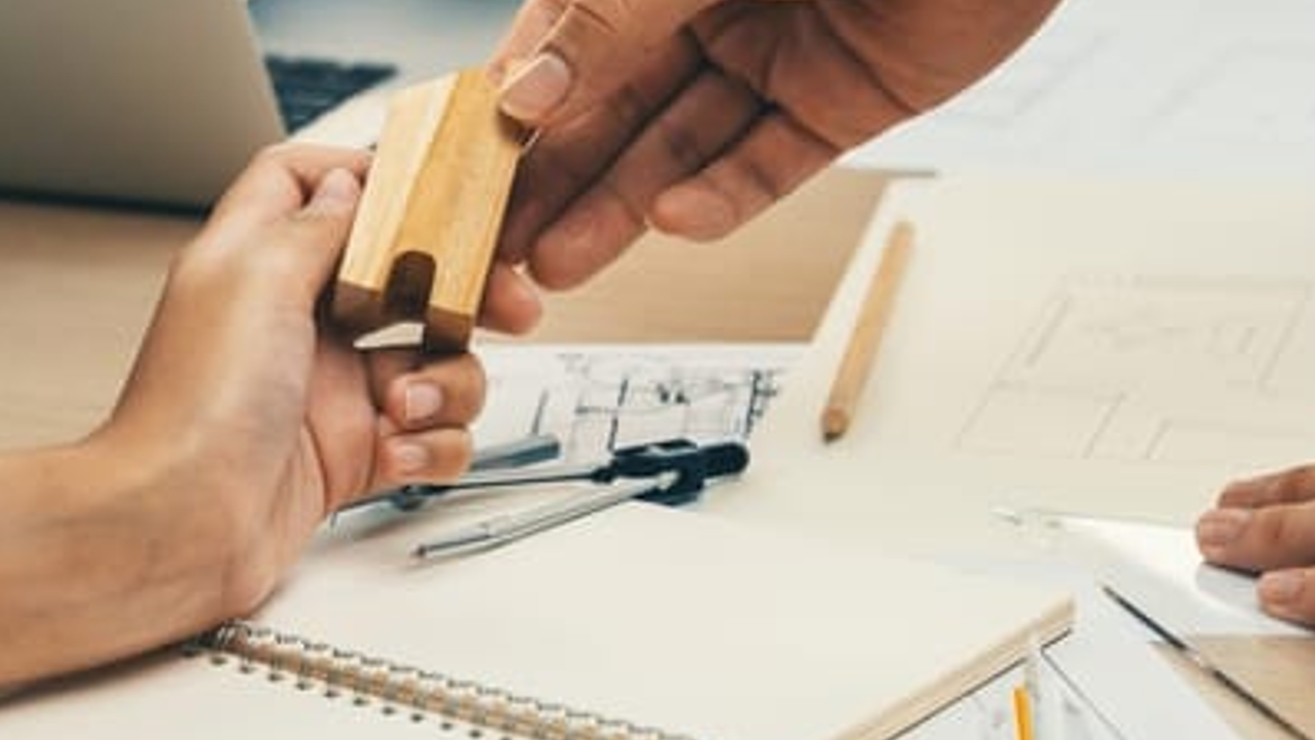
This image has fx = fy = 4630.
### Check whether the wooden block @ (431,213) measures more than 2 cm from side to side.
Yes.

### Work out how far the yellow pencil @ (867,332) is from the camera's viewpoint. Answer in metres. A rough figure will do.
Approx. 1.32 m.

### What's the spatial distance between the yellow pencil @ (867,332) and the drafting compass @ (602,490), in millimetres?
Approx. 140 mm.

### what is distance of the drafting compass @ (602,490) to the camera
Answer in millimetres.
Approx. 1207 mm.

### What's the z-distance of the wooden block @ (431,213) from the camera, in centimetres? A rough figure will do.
Approx. 122 cm.

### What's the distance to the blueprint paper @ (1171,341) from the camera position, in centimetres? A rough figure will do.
Approx. 132 cm.

